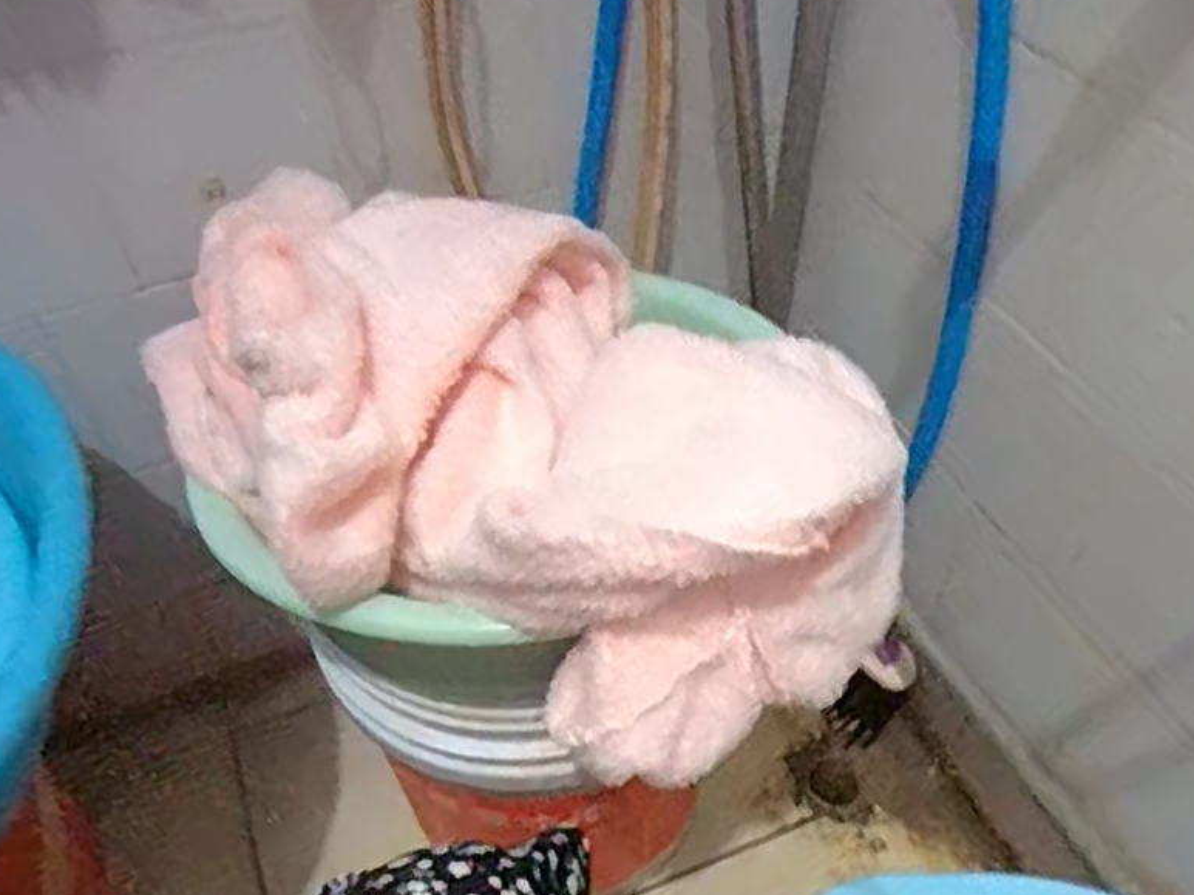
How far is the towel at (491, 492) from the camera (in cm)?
48.8
